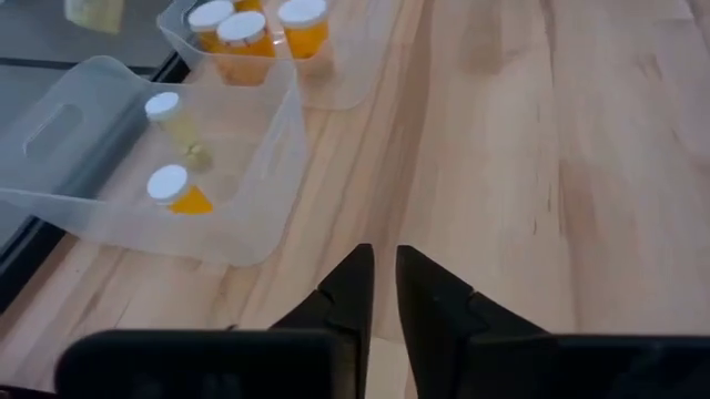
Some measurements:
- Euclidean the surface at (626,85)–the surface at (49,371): 505 mm
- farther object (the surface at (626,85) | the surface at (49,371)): the surface at (626,85)
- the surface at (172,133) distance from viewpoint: 286 mm
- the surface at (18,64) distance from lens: 2153 mm
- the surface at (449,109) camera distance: 332 mm
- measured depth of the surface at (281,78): 274 mm
